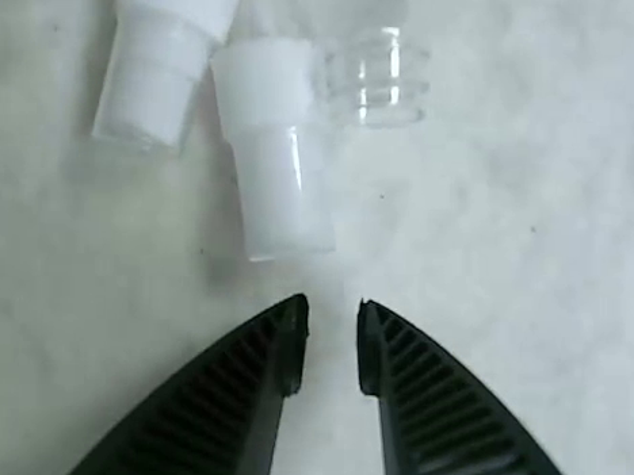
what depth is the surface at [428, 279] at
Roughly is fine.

Roughly 14 centimetres.

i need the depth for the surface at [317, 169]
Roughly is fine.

Roughly 13 centimetres.

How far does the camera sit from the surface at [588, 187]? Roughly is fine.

Roughly 15 centimetres.

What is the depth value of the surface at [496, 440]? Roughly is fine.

Roughly 9 centimetres.

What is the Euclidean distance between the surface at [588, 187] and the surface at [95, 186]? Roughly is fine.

Roughly 11 centimetres.

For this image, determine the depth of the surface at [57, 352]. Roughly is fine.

Roughly 13 centimetres.

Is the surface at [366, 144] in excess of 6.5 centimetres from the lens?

Yep.

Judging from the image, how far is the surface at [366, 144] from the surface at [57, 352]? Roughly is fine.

Roughly 8 centimetres.

